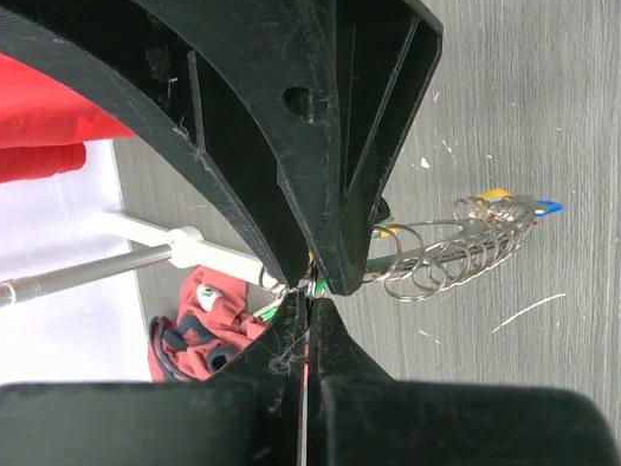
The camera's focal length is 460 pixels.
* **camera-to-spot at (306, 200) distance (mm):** 104
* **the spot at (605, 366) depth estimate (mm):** 412
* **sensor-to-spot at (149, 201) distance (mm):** 711
